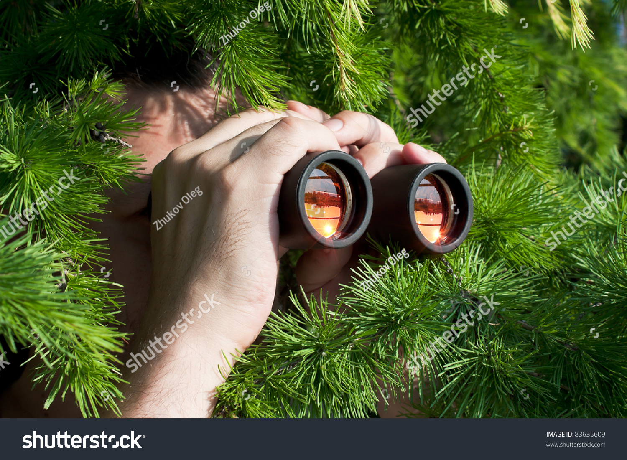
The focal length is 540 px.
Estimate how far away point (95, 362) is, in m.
0.273
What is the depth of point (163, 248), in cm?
36.8
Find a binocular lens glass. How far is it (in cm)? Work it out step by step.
Location: (327, 199)
Endpoints: (326, 163), (328, 237)
Apparent span = √((328 - 326)² + (237 - 163)²) = 74 px
Actual span ≈ 4.7 cm
Distance from the camera = focal length · actual span / apparent span = 540 · 4.7 / 74 = 34.3 cm
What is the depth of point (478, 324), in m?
0.321
